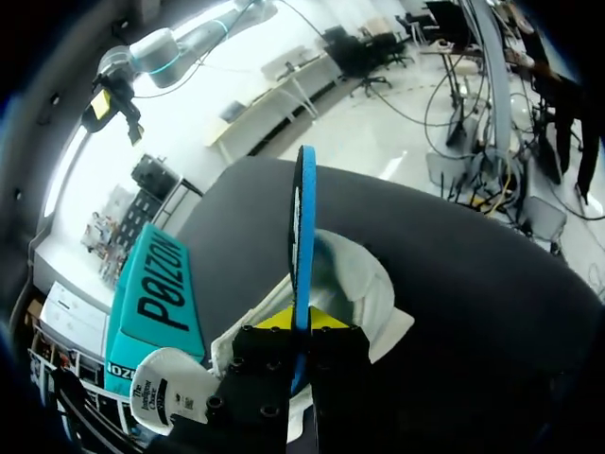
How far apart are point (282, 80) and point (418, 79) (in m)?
1.927

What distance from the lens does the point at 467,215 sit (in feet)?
0.544

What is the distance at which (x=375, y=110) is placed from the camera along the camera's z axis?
1864mm

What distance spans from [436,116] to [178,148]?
3.099m

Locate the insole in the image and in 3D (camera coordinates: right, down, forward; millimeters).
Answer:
[303,221], at (0, -5, 98)

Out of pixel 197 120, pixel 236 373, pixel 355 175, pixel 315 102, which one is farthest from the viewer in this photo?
pixel 315 102

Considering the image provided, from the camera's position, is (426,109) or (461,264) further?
(426,109)

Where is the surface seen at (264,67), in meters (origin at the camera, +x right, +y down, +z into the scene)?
(-0.615, -2.571, 2.274)

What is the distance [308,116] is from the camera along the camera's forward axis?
277.1 cm

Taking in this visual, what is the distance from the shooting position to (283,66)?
2.384m

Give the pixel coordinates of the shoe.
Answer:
(365, 293)

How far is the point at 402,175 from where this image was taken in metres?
1.193

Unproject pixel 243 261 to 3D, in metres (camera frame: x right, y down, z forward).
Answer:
(-0.107, 0.051, 0.342)

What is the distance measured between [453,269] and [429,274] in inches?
1.02

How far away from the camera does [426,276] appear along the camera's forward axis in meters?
0.165

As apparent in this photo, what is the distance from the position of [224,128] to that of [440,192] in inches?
99.69

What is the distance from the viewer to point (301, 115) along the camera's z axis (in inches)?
118.19

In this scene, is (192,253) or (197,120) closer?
(192,253)

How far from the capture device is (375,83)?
90.23 inches
